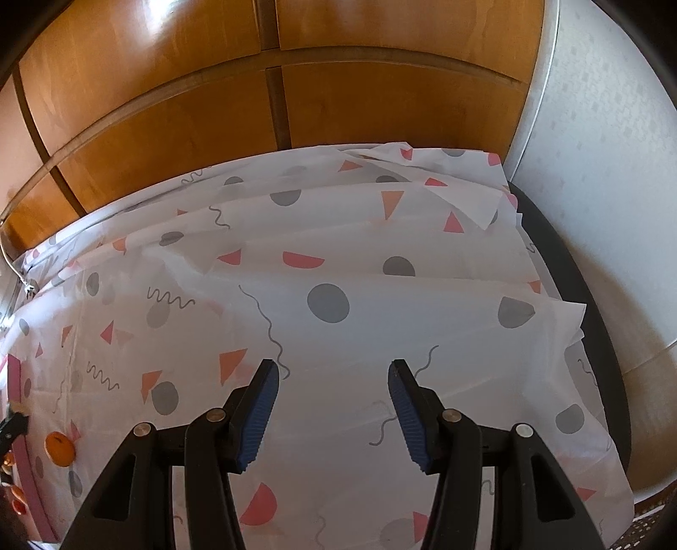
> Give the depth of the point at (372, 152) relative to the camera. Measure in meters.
Maybe 0.286 m.
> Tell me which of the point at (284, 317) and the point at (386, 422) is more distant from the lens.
That's the point at (284, 317).
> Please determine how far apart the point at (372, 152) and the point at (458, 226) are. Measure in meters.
Looks like 0.142 m.
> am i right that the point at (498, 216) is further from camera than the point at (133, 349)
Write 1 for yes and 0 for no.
1
